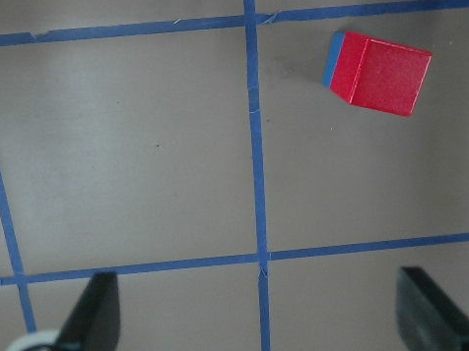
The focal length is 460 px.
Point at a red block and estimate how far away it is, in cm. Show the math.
Position in the image: (377, 73)
Edge pixels: (367, 107), (384, 40)
Apparent size = √((384 - 367)² + (107 - 40)²) = 69 px
Physical size ≈ 4.8 cm
Distance from the camera = focal length × physical size / apparent size = 460 × 4.8 / 69 = 32.0 cm
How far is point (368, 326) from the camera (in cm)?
50.1
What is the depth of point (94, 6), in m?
0.39
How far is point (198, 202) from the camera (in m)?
0.45
